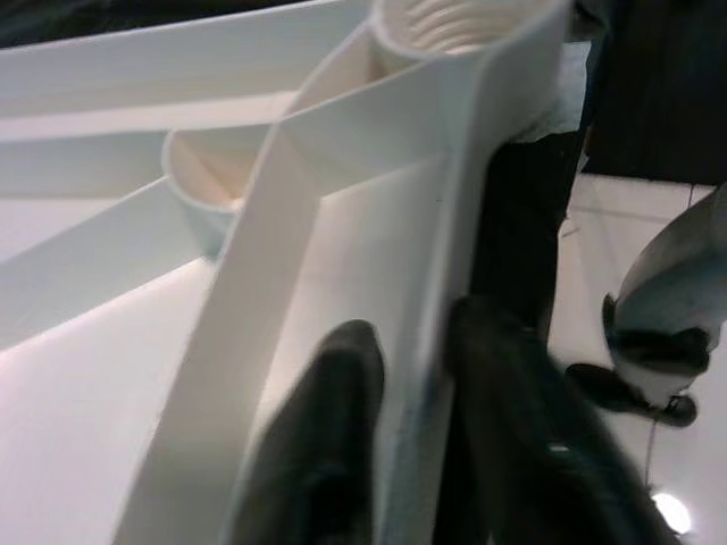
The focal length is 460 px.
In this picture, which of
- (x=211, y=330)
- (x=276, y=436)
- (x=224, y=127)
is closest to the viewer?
(x=276, y=436)

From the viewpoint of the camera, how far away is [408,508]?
0.087 m

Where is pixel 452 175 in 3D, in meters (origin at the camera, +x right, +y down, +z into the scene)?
(0.023, -0.027, 0.127)

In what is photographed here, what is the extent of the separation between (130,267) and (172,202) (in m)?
0.032

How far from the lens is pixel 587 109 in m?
0.146

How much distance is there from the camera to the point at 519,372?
0.231 ft

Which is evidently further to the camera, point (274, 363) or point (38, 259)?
point (38, 259)

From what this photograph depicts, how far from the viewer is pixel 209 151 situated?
0.521ft

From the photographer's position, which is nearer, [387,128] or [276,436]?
[276,436]

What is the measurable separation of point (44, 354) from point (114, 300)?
3.3 cm

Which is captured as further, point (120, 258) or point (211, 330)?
point (120, 258)

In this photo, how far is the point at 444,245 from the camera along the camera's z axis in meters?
0.115

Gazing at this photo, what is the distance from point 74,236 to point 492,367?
0.156 m

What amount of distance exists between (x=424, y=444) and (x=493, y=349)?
1.02 inches

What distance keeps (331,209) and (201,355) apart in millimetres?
62

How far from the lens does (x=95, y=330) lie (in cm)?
16.9

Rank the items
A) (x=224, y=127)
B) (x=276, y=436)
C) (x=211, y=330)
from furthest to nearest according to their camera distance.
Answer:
(x=224, y=127), (x=211, y=330), (x=276, y=436)

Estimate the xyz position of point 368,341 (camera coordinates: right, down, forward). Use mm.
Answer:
(0, 13, 86)

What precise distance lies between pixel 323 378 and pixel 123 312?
0.404ft

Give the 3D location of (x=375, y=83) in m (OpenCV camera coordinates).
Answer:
(0.002, -0.054, 0.131)

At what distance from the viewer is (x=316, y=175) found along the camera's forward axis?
0.496 feet

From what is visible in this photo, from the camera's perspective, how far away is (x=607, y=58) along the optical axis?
0.528ft

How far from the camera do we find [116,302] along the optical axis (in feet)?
0.557
